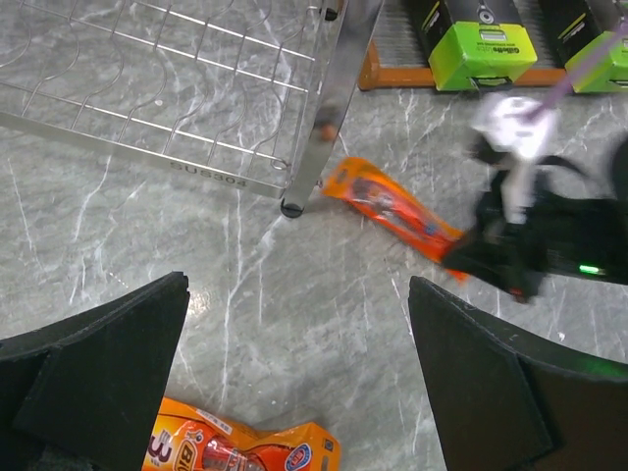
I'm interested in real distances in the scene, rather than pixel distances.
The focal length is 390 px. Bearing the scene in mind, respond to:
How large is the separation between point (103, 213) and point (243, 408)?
0.216 m

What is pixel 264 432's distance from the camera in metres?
0.329

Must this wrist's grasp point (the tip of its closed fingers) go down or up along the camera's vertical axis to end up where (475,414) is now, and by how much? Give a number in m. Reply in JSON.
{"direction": "down", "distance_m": 0.023}

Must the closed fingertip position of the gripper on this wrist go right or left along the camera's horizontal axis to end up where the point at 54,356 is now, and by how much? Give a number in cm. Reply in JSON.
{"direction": "left", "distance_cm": 4.4}

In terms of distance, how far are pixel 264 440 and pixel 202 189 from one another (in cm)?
23.1

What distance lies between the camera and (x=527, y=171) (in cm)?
25.1

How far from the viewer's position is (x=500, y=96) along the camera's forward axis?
254 mm

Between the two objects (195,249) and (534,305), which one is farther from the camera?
(534,305)

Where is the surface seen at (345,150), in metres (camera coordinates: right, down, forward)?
(0.037, -0.097, 0.425)

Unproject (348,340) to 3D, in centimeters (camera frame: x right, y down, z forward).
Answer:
(3.5, 9.8, 36.9)

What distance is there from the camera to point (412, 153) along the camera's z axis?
1.458 feet

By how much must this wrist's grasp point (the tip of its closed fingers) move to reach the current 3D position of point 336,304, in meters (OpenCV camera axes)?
(0.029, 0.047, 0.226)

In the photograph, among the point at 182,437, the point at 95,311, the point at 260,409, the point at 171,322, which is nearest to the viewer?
the point at 95,311

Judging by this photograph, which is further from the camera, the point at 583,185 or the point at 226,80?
the point at 583,185

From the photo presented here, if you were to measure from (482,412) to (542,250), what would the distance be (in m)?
0.226

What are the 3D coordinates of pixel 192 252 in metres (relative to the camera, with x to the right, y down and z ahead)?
(-0.112, 0.014, 0.358)

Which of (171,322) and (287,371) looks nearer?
(171,322)

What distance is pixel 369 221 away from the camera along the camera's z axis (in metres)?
0.408

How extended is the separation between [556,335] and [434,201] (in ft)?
0.660

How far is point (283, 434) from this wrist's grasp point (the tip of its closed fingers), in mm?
210

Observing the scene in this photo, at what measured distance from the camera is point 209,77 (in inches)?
16.21

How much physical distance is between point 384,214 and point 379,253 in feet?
0.152

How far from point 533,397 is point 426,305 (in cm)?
6.2

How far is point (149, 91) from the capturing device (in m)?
0.391

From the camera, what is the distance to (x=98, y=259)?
337 millimetres

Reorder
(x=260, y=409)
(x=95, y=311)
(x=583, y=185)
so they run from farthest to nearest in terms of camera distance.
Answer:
(x=583, y=185) → (x=260, y=409) → (x=95, y=311)

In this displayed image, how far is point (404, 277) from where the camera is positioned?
0.400 metres
